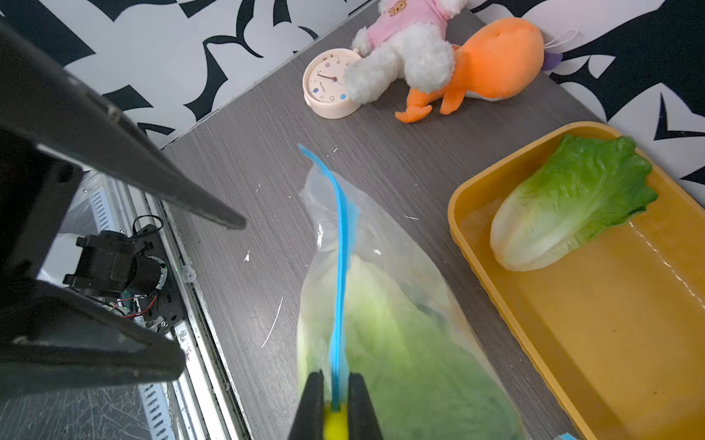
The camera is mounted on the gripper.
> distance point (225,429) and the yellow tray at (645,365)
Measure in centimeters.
56.3
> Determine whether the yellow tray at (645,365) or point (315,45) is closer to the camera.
yellow tray at (645,365)
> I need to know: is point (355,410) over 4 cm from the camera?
yes
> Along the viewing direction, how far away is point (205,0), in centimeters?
51.2
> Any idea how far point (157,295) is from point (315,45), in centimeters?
55.9
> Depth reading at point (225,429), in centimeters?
39.8
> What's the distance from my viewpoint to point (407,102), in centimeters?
49.2
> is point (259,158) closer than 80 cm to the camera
yes
